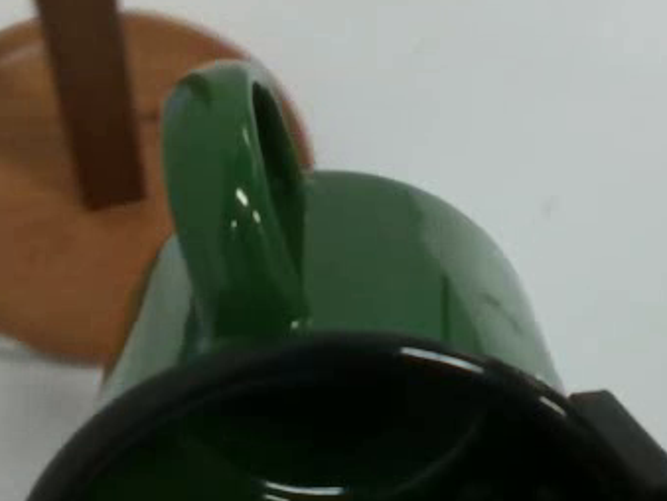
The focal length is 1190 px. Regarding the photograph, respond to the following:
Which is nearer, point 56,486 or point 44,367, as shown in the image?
point 56,486

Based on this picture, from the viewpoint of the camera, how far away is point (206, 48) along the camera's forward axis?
18.61 inches

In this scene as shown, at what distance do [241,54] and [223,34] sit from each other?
0.02 meters

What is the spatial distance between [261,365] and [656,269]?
351 millimetres

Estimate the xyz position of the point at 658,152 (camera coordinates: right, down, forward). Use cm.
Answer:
(13.4, -4.0, 49.1)

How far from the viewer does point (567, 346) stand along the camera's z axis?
17.54 inches

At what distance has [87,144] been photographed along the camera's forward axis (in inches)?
16.10

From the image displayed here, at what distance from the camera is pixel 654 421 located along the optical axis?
434 millimetres

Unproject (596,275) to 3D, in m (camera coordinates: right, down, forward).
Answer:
(0.102, 0.010, 0.461)

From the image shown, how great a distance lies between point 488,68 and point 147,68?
0.465ft

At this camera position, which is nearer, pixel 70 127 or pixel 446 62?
pixel 70 127

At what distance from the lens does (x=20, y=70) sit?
0.47 metres

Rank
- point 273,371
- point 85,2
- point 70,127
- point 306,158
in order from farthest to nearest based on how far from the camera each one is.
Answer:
1. point 306,158
2. point 70,127
3. point 85,2
4. point 273,371

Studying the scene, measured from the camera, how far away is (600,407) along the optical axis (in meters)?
0.18

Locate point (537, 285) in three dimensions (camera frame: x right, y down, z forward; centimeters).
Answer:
(7.9, 1.3, 45.6)

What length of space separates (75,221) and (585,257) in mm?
194

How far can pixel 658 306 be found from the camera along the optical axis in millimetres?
457

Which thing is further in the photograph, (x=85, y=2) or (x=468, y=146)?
(x=468, y=146)

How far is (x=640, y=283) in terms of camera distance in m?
0.46

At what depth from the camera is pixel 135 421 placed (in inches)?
5.56

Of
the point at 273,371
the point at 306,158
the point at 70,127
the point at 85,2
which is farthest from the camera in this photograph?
the point at 306,158

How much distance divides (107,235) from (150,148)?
0.124 ft
